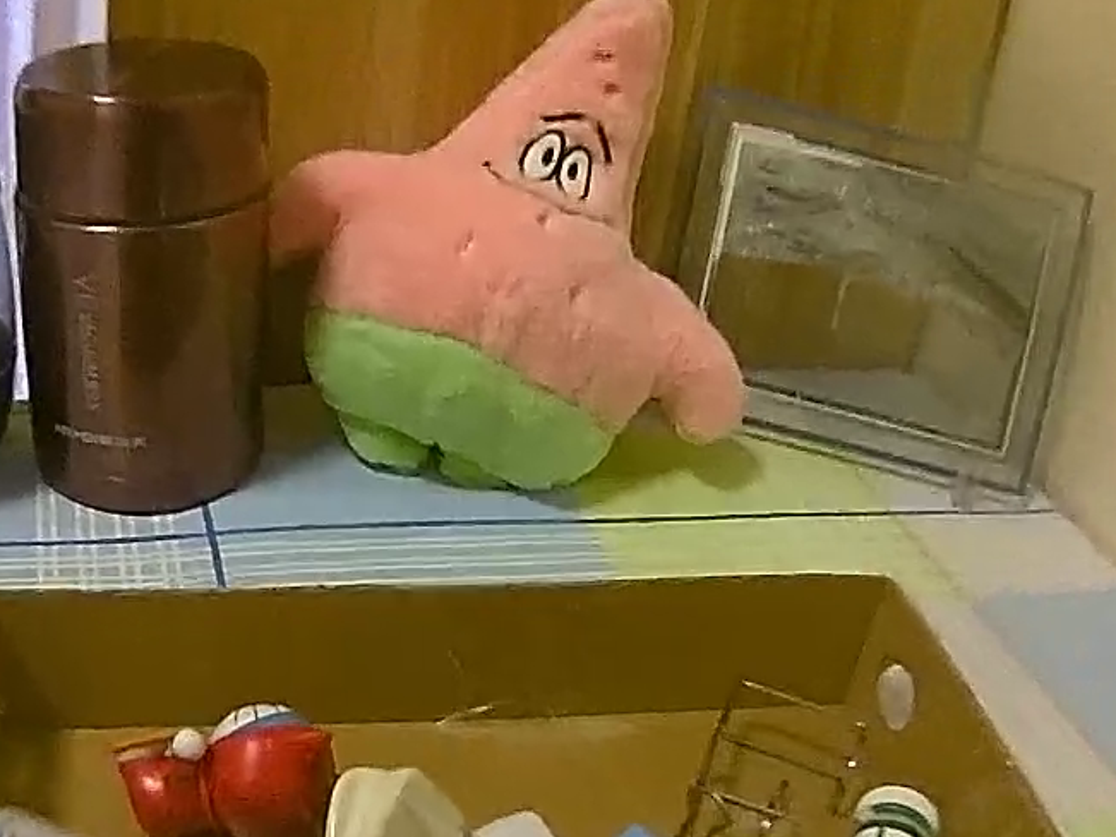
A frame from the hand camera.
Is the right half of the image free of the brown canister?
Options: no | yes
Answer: yes
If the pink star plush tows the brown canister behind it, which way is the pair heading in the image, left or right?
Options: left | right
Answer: right
